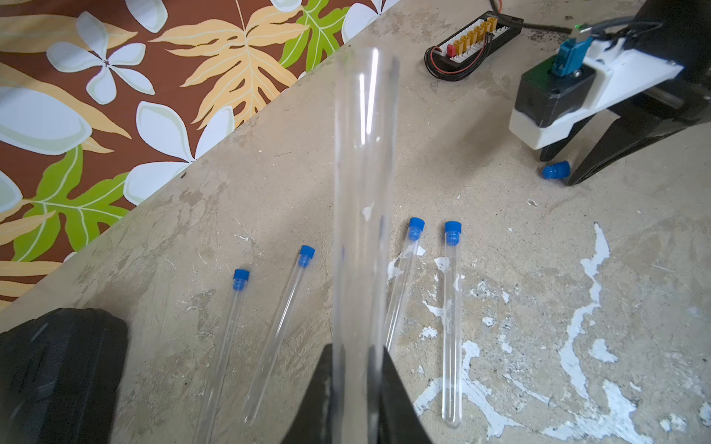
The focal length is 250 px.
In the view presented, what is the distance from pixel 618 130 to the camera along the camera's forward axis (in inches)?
7.62

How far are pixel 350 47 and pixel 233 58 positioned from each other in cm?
22.8

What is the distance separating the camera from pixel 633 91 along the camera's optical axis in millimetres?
164

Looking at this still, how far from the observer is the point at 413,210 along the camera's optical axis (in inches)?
11.31

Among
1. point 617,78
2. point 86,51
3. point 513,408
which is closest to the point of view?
point 617,78

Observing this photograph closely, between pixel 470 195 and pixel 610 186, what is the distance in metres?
0.129

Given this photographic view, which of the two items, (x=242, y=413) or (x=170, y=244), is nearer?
(x=242, y=413)

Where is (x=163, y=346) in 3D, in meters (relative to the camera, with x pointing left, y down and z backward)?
(0.214, 0.134, -0.278)

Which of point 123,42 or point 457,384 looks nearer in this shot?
point 457,384

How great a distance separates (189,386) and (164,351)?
0.055 m

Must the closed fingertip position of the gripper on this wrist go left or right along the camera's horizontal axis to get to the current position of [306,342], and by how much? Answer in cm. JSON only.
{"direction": "left", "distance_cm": 4.7}

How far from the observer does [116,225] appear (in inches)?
15.97

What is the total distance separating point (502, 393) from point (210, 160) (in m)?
0.488

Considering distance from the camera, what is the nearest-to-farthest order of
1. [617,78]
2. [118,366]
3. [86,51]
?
[617,78], [118,366], [86,51]

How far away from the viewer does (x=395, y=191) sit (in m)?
0.306

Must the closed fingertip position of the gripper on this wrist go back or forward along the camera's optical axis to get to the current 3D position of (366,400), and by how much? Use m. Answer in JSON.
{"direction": "back", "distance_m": 0.027}

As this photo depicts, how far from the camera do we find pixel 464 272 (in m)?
0.241

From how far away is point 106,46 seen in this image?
321mm

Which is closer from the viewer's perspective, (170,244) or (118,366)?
(118,366)

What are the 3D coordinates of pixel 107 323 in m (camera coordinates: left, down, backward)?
(0.270, 0.107, -0.273)

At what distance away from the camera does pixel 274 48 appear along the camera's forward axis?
0.456 meters

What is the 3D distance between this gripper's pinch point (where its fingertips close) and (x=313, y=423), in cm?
4.1

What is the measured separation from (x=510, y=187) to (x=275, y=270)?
27.8 cm

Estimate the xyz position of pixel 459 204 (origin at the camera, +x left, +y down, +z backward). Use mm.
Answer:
(-116, -15, -277)

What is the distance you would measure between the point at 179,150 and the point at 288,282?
0.331 m

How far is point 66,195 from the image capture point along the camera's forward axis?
367mm

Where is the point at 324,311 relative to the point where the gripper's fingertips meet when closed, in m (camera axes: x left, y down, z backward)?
(0.031, 0.038, -0.160)
